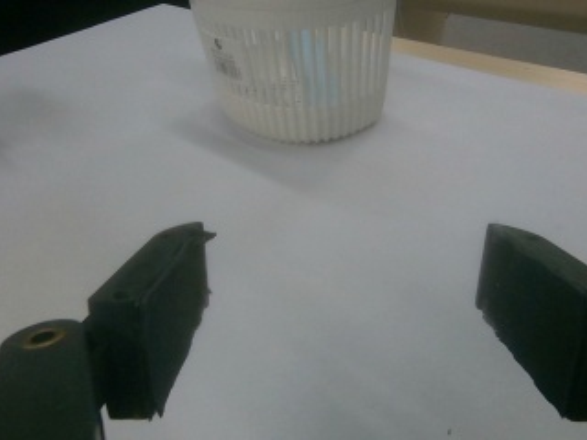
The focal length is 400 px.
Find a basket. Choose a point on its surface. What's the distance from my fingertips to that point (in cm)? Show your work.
Where the fingertips would meet: pixel (339, 243), depth ≈ 11.2 cm
Basket: pixel (299, 68), depth ≈ 26.0 cm
Forward = object depth - fingertip depth = 26.0 - 11.2 = 14.8 cm
Right of the fingertips ≈ -1.4 cm
Down from the fingertips ≈ -10.5 cm
Total distance = √(forward² + right² + down²) = √(14.8² + (-1.4)² + (-10.5)²) = 18.2 cm
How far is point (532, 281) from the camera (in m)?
0.08
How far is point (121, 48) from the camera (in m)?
0.49
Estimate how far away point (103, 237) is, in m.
0.24
